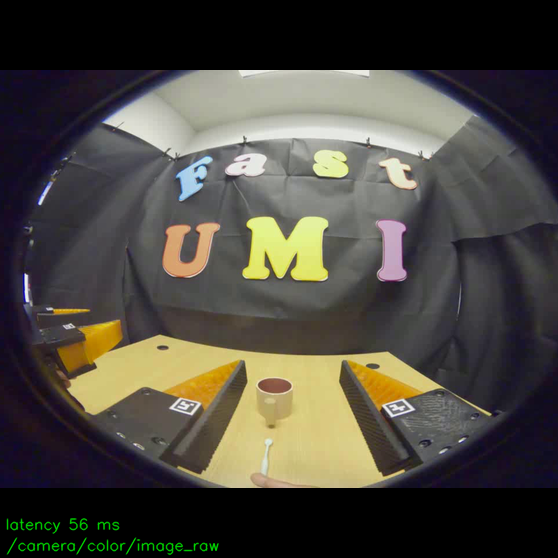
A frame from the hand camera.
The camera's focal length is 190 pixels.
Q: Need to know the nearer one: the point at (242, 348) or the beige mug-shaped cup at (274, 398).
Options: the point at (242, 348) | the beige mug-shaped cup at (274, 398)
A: the beige mug-shaped cup at (274, 398)
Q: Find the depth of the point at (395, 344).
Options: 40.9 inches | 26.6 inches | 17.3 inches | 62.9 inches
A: 26.6 inches
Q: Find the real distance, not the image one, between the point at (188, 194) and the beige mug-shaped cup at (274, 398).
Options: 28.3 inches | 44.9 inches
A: 44.9 inches
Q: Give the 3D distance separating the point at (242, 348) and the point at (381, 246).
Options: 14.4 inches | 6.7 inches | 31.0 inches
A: 31.0 inches
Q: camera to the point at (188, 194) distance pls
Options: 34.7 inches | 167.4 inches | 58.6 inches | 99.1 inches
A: 34.7 inches
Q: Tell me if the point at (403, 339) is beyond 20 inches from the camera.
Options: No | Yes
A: Yes
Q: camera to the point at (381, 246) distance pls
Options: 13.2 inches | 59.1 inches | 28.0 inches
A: 28.0 inches
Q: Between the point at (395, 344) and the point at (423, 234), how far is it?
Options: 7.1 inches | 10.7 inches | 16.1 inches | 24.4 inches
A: 24.4 inches
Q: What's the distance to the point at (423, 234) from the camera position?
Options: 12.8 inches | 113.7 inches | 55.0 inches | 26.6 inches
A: 26.6 inches
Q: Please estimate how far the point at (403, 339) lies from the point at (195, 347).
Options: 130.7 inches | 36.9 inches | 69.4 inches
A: 36.9 inches
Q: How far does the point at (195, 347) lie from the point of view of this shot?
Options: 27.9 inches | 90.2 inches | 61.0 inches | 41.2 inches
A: 27.9 inches
